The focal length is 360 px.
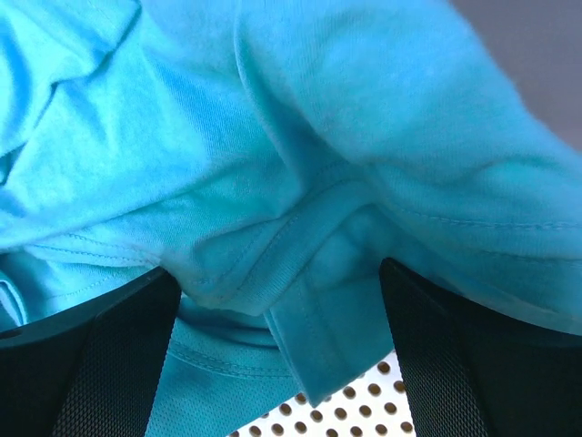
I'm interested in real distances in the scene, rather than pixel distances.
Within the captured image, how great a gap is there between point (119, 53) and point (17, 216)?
0.246ft

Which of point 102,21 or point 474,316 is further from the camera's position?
point 102,21

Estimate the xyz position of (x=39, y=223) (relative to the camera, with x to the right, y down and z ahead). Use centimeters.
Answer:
(-9.7, 0.1, 13.5)

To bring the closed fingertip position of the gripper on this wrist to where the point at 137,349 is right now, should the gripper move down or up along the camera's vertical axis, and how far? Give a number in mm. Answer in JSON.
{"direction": "down", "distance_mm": 19}

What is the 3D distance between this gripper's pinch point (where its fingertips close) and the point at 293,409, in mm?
81

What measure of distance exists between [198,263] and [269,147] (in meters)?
0.048

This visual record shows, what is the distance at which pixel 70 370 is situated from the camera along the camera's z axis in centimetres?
7.6

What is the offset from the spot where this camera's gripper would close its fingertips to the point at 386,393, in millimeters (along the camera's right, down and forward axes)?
(51, 63, 21)

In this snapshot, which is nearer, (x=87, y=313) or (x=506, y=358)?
(x=506, y=358)

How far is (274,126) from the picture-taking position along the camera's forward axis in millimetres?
108

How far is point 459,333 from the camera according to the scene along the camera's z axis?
0.080 m

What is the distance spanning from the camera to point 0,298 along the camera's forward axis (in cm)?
14.6

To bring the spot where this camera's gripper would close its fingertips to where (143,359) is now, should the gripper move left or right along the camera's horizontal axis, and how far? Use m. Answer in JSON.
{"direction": "left", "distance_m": 0.041}

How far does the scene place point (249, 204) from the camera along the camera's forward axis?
0.123 metres

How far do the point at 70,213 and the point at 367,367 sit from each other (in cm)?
13.0

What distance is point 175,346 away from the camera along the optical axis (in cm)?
14.1

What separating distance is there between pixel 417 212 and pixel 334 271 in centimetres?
4.5

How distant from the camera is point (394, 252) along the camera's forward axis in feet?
0.425

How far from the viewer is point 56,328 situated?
80 millimetres

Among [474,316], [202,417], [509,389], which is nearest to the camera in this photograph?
[509,389]

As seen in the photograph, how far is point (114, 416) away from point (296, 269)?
0.227ft

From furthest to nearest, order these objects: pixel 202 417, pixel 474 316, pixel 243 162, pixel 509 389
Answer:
pixel 202 417 → pixel 243 162 → pixel 474 316 → pixel 509 389

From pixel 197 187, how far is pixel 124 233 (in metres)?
0.032

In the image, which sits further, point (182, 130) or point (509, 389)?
point (182, 130)

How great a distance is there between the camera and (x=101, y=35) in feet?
0.412

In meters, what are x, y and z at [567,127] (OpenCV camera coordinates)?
(0.114, -0.038, 0.146)

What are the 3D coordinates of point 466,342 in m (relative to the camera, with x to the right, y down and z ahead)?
(0.037, 0.026, 0.076)
